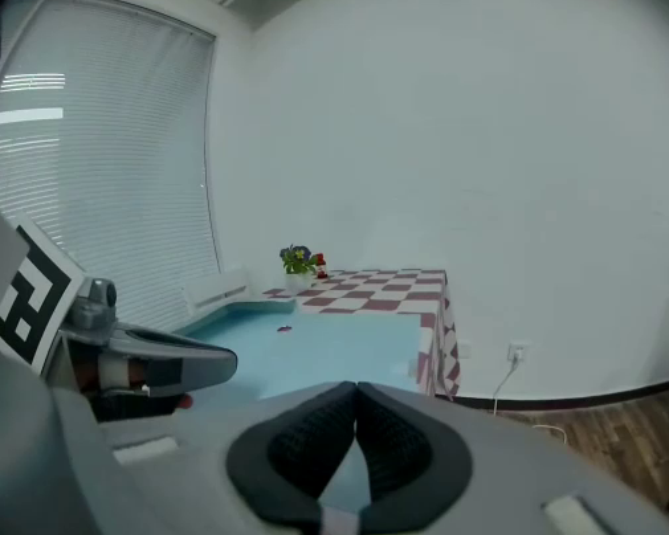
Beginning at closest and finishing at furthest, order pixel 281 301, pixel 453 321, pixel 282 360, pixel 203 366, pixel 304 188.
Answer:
pixel 203 366 < pixel 282 360 < pixel 281 301 < pixel 453 321 < pixel 304 188

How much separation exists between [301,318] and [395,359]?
246 millimetres

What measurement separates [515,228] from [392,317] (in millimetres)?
625

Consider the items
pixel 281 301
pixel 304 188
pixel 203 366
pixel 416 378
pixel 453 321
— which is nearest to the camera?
pixel 203 366

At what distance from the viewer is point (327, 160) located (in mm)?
879

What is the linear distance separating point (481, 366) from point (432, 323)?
2.304ft

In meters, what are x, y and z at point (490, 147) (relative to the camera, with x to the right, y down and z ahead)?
(0.550, -0.454, 0.551)

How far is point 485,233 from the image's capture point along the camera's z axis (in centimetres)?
61.9

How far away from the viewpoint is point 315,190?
0.937 metres

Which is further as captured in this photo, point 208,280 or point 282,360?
point 208,280

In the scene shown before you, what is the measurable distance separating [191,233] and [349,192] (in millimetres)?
760

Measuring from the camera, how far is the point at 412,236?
760mm

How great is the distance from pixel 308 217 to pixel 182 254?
2.032ft

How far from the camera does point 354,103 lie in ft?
2.513

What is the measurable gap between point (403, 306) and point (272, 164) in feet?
3.364

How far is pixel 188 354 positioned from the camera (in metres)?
0.120

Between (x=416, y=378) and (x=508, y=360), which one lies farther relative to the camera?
(x=508, y=360)

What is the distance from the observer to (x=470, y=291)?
2.227ft

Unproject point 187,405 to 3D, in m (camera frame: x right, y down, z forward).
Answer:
(-0.126, 0.111, 0.127)

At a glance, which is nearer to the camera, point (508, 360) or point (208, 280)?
point (508, 360)

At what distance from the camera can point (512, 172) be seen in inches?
20.88

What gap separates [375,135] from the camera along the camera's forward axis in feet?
2.473

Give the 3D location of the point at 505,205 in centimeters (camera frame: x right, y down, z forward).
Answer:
(60.6, -23.8, 56.6)
